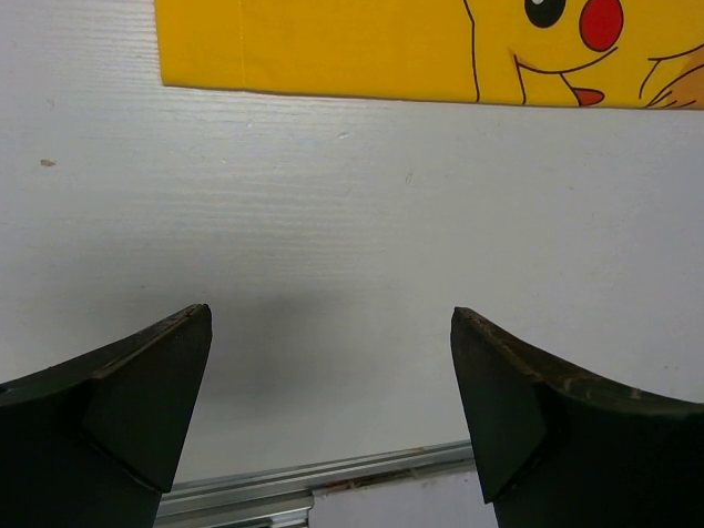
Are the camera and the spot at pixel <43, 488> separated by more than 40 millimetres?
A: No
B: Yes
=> B
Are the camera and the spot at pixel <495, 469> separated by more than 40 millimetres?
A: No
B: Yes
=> B
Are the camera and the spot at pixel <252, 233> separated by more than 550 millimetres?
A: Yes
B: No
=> B
